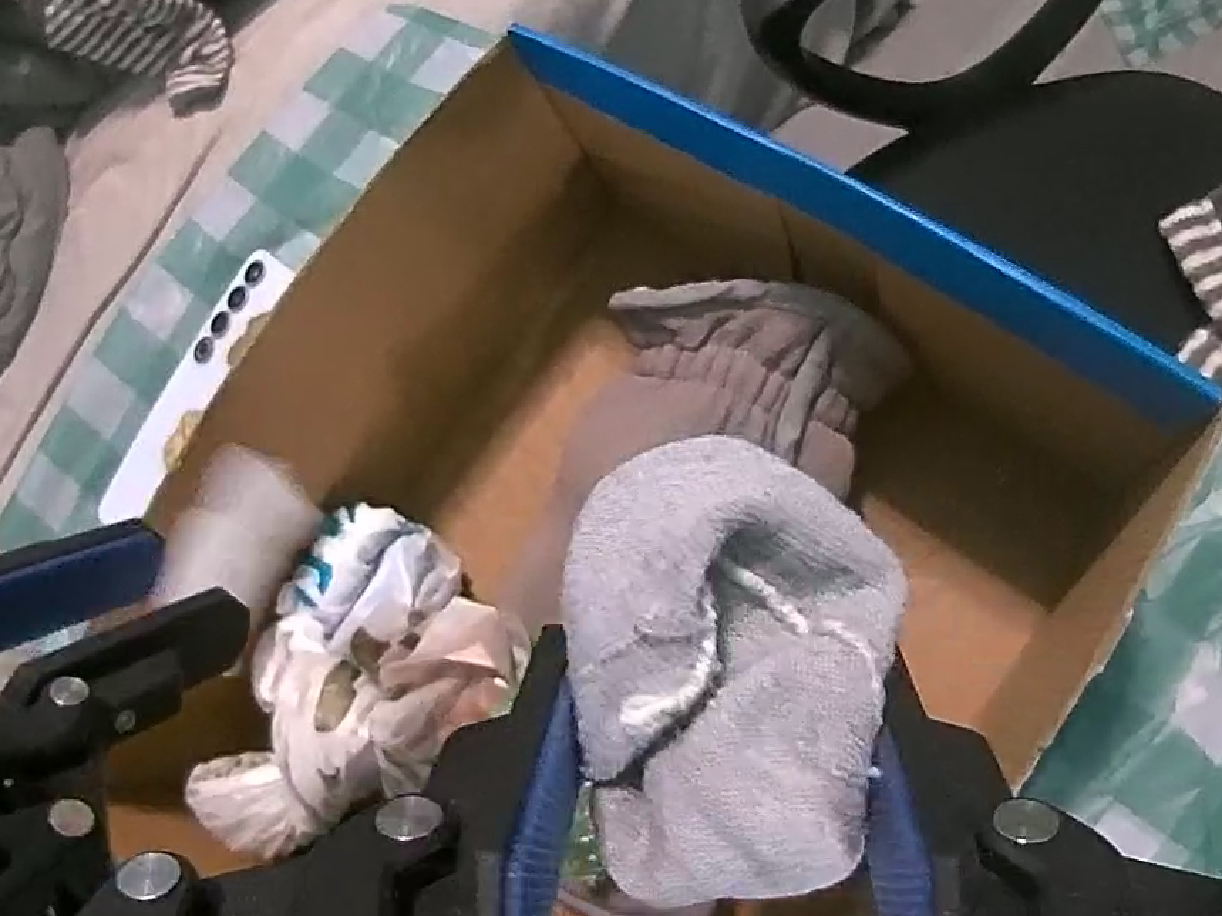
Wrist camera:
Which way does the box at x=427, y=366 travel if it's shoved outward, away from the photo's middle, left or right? left
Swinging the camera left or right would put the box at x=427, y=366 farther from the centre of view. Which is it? right
